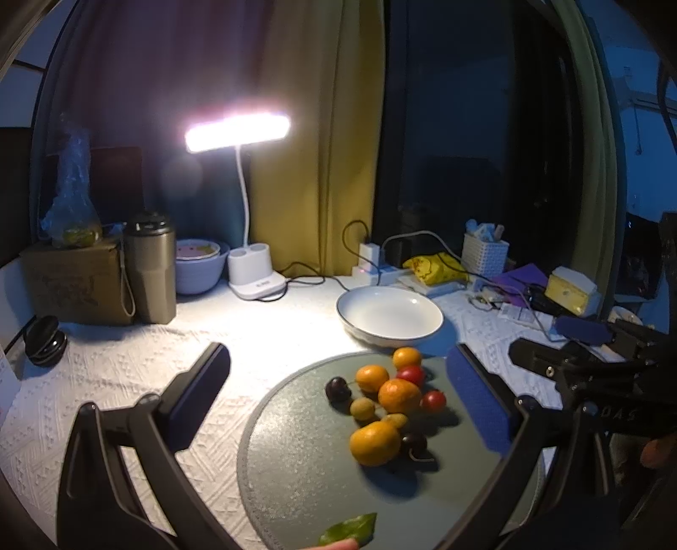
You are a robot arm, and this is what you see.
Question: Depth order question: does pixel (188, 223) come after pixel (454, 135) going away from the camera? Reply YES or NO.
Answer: NO

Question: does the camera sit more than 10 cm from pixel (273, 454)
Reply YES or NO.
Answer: YES

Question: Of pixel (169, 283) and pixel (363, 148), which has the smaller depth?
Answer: Of pixel (169, 283) and pixel (363, 148), nearest the camera position is pixel (169, 283).

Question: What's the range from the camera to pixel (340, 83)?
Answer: Measured from the camera, pixel (340, 83) is 41.8 cm away.

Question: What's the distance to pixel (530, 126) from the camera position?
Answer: Along the camera's viewing axis, pixel (530, 126) is 78.3 cm out.

